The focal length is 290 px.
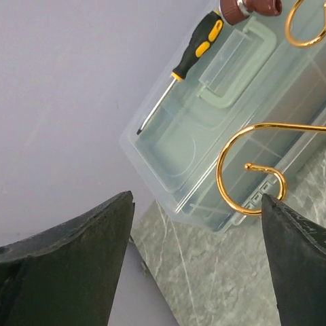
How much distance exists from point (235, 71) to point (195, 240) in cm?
36.7

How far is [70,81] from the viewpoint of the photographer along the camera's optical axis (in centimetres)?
45.4

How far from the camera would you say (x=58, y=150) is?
52.2 centimetres

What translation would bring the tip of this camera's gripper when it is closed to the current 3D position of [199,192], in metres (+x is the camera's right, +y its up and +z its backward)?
(0.030, -0.019, -0.221)

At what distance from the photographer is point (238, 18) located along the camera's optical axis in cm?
35.6

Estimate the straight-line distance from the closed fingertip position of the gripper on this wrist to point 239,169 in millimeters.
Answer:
242

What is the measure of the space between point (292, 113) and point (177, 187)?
0.571 feet

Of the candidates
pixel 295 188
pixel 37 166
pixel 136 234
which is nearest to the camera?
pixel 295 188

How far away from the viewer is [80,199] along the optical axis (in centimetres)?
61.7

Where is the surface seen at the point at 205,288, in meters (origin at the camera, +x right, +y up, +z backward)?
(0.084, -0.243, -0.558)

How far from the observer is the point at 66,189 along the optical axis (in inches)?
23.01

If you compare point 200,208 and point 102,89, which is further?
point 102,89

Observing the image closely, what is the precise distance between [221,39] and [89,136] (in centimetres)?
27.7

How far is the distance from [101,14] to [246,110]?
0.239 m

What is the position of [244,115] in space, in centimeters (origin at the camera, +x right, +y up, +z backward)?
(9.7, 5.7, -33.9)

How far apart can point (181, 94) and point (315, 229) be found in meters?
0.341

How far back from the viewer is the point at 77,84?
18.16 inches

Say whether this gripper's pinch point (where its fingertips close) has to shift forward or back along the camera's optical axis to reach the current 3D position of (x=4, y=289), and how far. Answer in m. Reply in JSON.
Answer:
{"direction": "back", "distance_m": 0.086}

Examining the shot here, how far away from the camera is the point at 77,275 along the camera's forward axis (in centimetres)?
9.4

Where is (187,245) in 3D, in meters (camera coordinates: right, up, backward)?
(0.053, -0.172, -0.611)

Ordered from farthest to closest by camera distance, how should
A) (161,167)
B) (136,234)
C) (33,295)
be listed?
1. (136,234)
2. (161,167)
3. (33,295)

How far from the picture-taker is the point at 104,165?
0.585 meters

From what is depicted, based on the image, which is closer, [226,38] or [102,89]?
[226,38]

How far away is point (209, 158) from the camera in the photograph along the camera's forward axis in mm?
357

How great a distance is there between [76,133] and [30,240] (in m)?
0.439

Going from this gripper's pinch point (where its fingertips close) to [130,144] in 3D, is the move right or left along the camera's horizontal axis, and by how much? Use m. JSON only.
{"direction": "left", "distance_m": 0.064}

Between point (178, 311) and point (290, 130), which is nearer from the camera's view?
point (290, 130)
